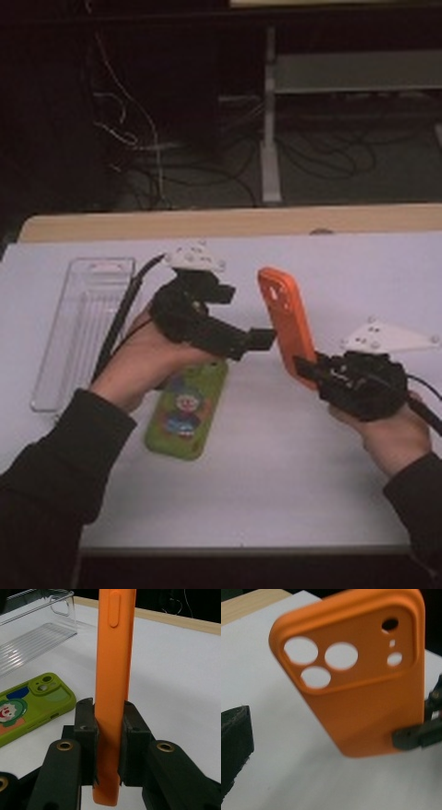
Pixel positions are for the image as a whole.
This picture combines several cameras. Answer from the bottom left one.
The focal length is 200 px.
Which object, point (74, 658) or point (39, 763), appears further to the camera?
point (74, 658)

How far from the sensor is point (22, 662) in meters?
0.317

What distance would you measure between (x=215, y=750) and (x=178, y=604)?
157.1cm

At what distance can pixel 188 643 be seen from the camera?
1.105 ft

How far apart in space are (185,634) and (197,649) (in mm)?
50

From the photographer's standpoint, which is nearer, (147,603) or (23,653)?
(23,653)

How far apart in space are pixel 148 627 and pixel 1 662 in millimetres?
274

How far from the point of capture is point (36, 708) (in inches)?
8.84

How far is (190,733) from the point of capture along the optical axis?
0.212 metres

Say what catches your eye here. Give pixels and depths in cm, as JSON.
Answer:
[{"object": "green phone case", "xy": [6, 721], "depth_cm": 21.0}]

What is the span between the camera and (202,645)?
33.2 centimetres

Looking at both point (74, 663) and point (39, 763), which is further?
point (74, 663)

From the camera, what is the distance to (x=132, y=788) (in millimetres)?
172

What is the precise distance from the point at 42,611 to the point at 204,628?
0.315 m

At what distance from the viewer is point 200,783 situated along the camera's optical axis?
56 millimetres

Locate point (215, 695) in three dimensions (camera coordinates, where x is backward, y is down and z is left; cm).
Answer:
(-25.0, -0.5, -12.1)

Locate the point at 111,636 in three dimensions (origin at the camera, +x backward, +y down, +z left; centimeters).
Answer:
(-7.2, -2.3, 0.0)

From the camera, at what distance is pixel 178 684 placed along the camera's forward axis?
0.266 m
